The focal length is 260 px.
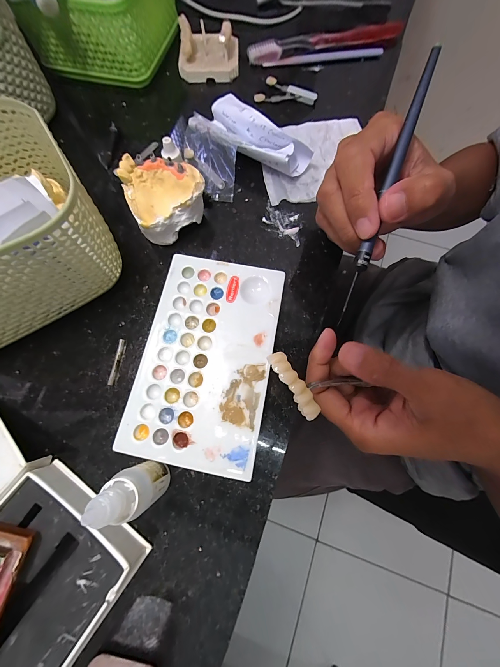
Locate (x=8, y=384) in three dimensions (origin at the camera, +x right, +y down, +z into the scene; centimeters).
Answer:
(-18.1, 3.8, 19.4)

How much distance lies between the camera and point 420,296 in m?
0.379

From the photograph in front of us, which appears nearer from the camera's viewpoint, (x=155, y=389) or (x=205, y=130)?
(x=155, y=389)

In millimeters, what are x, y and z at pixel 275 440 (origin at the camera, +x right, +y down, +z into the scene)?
(18, 76, 182)

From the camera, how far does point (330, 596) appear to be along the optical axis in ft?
2.893

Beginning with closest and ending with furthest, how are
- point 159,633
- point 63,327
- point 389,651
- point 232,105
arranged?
point 159,633
point 63,327
point 232,105
point 389,651

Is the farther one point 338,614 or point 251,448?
point 338,614

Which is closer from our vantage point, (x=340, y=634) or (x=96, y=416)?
(x=96, y=416)

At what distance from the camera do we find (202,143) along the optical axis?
239 mm

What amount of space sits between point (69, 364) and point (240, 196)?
0.207 metres

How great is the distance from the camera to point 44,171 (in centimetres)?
20.6

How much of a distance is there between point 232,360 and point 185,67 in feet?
1.087

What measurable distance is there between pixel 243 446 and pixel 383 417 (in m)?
0.091

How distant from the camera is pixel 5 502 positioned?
152 millimetres

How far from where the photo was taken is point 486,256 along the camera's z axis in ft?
0.876

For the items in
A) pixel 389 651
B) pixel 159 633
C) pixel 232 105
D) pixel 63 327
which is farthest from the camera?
pixel 389 651

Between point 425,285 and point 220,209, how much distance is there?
1.043 ft

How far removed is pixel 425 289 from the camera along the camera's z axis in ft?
1.239

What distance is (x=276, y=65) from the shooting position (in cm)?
30.3

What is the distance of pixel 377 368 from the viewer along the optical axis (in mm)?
150

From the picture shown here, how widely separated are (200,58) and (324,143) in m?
0.177

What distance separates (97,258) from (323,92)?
0.299 metres

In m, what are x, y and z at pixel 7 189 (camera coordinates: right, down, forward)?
(-0.137, -0.081, 0.146)
